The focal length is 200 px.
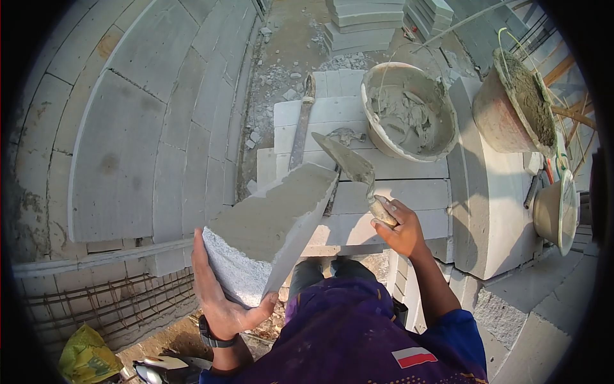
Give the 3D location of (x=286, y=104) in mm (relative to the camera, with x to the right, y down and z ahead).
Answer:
(-76, -330, 657)

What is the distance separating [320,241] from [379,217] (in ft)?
0.849

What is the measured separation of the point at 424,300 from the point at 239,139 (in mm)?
1515

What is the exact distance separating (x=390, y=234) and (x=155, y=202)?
0.861 m

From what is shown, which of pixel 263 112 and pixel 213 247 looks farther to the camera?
pixel 263 112

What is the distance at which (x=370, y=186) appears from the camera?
1.333ft

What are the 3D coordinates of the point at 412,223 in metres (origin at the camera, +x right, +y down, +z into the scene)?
(0.205, 0.054, 0.341)

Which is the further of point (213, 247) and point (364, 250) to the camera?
point (364, 250)

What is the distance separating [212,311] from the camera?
20.6cm

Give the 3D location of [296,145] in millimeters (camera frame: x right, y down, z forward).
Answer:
(-34, -165, 627)

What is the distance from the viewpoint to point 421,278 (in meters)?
0.338

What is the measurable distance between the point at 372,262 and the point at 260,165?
1035 millimetres

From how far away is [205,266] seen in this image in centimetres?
20.7

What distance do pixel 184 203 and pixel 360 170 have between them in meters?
0.855

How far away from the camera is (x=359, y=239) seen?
581mm

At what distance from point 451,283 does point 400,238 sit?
1.376 feet

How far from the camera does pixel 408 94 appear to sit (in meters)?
0.463

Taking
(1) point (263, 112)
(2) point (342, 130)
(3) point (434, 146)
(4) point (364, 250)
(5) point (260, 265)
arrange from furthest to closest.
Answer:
(1) point (263, 112), (4) point (364, 250), (2) point (342, 130), (3) point (434, 146), (5) point (260, 265)

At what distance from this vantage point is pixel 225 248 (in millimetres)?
206

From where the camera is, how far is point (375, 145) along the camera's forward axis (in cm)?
58.3

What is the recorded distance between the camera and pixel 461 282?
442 mm

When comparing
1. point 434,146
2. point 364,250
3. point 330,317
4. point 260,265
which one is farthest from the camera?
point 364,250
